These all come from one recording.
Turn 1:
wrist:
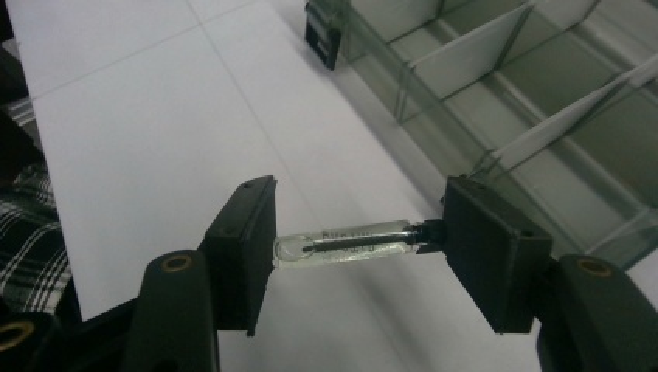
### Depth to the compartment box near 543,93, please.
16.1 cm

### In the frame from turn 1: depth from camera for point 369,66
16.3 cm

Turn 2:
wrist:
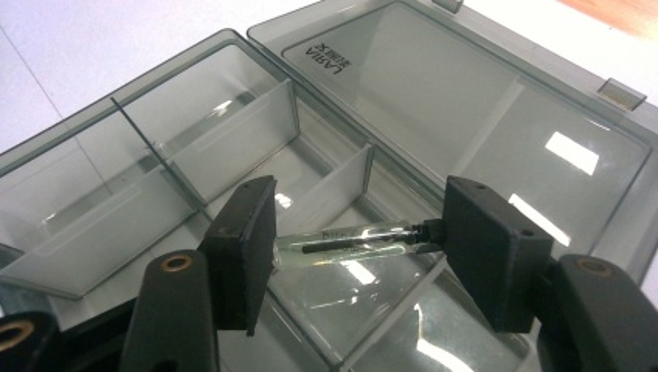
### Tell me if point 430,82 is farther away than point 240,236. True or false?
True

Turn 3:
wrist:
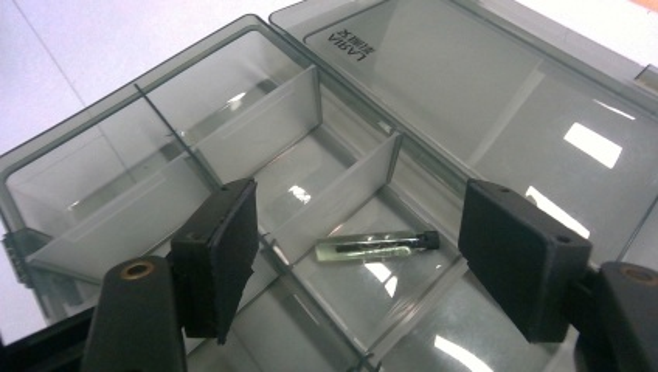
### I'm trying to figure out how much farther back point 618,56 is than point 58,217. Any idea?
3.2 cm

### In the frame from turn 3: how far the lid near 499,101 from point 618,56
8.1 cm

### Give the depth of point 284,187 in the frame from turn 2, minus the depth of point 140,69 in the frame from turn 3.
-3.8 cm

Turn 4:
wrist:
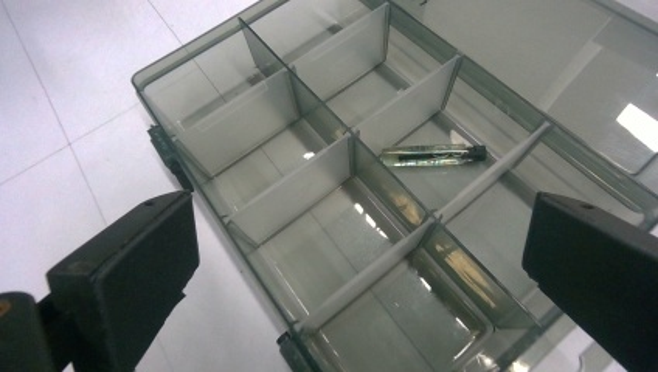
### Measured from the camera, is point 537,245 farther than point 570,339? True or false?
False

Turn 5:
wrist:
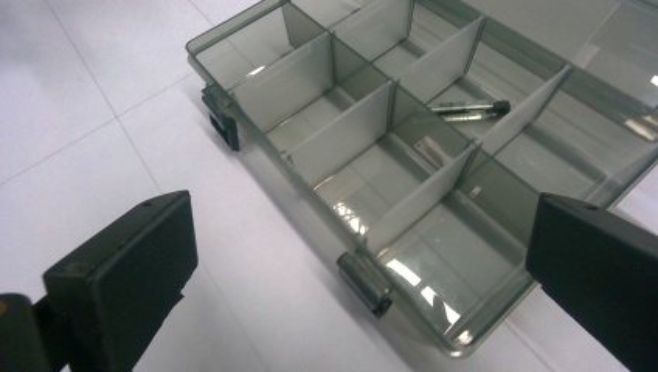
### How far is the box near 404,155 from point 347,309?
8.5 cm

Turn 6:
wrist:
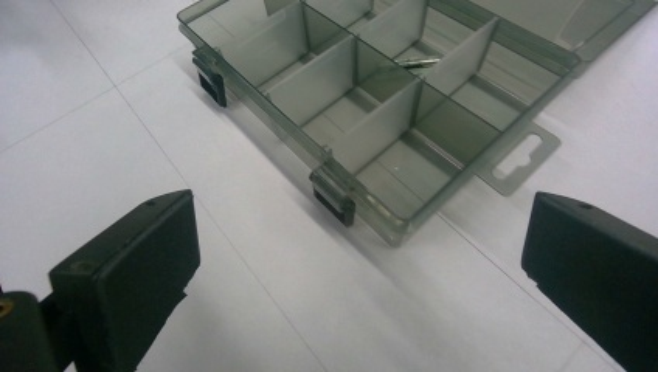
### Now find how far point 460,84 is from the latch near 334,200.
11.8 cm

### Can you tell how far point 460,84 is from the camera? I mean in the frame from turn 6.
21.0 cm

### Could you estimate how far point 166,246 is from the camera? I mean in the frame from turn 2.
15.3 cm

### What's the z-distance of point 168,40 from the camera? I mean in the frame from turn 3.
21.6 cm

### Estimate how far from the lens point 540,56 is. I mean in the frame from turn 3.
19.8 cm

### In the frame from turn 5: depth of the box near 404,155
18.4 cm

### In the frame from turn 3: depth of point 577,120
17.7 cm

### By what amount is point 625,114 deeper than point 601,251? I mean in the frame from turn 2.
3.7 cm

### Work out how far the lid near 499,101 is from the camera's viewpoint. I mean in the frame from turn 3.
18.4 cm

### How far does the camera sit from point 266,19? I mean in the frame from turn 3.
22.2 cm

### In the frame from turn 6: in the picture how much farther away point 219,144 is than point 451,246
4.3 cm

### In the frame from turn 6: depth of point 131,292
6.3 cm

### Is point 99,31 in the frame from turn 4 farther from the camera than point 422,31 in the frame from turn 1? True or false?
True

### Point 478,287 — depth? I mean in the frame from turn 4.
12.5 cm

